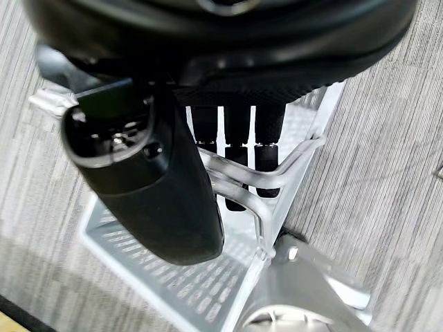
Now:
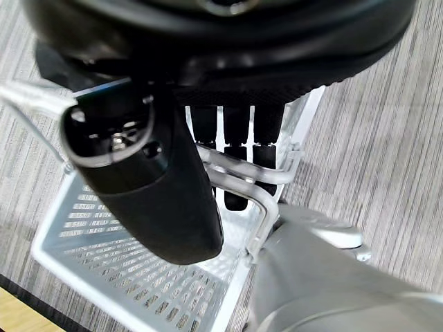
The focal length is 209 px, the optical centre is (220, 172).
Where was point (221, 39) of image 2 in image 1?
on the gripper
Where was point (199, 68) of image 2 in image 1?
on the gripper
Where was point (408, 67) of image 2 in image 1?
hidden
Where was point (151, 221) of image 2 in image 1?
on the gripper
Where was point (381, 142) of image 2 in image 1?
hidden
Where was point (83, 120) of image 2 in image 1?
on the gripper
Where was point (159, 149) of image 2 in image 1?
on the gripper
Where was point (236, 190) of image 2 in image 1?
moved
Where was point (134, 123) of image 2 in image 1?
on the gripper
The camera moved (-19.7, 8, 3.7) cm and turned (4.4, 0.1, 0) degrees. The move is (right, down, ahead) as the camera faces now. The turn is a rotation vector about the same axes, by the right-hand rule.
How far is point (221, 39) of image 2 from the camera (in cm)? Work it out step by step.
In image 1: it moves with the camera, so can't triangulate
Estimated depth ≈ 4.4 cm
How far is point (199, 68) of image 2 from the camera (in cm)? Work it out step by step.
In image 1: it moves with the camera, so can't triangulate
Estimated depth ≈ 5.0 cm
